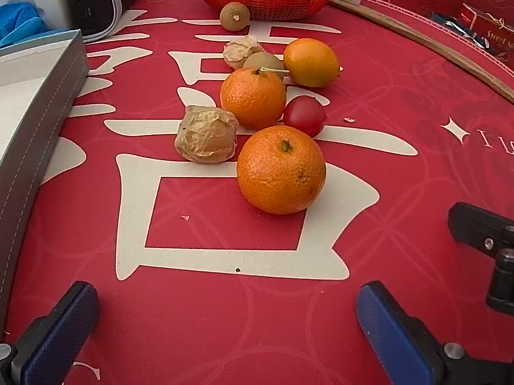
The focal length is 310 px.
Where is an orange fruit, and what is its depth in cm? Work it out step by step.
Location: (280, 164)
Opposite edges: (241, 150), (321, 190)
Span in the image = √((321 - 241)² + (190 - 150)²) = 89 px
Physical span ≈ 3.6 cm
Depth = focal length × physical span / span in the image = 310 × 3.6 / 89 = 12.5 cm
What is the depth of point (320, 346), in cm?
10.1
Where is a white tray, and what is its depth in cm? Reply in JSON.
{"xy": [6, 104], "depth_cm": 18.5}
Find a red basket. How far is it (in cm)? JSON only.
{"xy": [275, 0], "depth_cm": 22.6}
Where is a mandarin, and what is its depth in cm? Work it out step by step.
Location: (252, 95)
Opposite edges: (220, 91), (284, 105)
Span in the image = √((284 - 220)² + (105 - 91)²) = 66 px
Physical span ≈ 3.4 cm
Depth = focal length × physical span / span in the image = 310 × 3.4 / 66 = 16.0 cm
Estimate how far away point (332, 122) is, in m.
0.172
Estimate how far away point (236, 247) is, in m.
0.126
